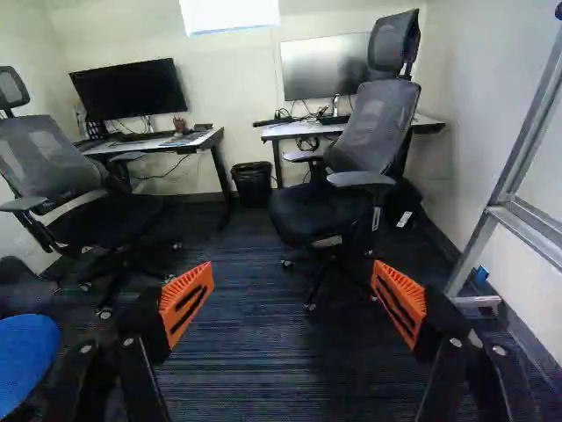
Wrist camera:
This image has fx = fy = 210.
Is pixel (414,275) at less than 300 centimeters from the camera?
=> Yes
